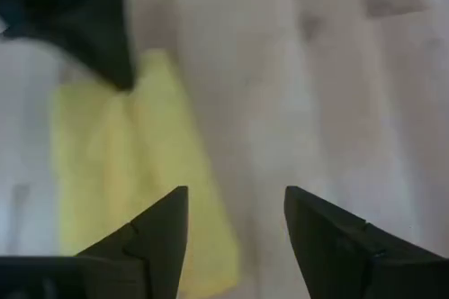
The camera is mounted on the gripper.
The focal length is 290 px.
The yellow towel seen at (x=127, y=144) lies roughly 12 cm from the fingertips.
